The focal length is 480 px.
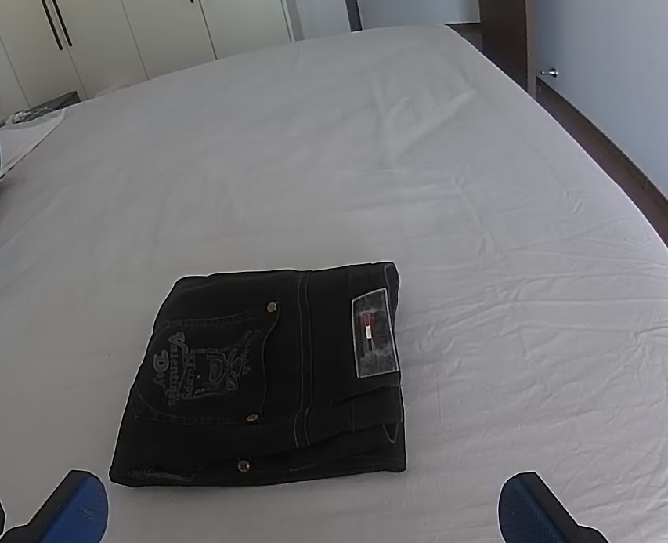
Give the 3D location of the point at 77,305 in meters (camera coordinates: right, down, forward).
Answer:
(-0.389, 0.041, 0.661)

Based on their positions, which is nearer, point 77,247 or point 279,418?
point 279,418

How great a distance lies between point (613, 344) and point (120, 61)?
105.64 inches

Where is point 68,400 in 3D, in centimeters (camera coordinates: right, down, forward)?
(-32.4, 14.9, 51.1)

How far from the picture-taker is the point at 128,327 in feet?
1.975

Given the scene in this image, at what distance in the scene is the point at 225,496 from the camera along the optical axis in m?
0.401

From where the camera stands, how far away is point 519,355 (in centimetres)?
47.7

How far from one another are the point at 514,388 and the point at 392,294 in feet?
0.556

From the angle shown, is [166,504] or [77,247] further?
[77,247]

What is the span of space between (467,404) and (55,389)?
1.613ft

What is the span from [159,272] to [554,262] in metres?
0.553

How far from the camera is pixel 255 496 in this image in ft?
1.304

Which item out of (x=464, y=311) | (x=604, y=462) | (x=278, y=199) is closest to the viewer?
(x=604, y=462)

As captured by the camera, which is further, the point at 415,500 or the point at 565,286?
the point at 565,286

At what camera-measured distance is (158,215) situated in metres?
0.819

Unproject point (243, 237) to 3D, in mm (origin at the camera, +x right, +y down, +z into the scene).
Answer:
(-133, -51, 711)

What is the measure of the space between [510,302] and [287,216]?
0.357 metres

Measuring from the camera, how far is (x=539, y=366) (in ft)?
1.516

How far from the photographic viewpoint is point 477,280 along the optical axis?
574mm

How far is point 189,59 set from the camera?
2.379m

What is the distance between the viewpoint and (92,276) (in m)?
0.715

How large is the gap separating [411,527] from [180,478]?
0.213 m

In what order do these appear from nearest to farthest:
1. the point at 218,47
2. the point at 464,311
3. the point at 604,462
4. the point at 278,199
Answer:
the point at 604,462, the point at 464,311, the point at 278,199, the point at 218,47
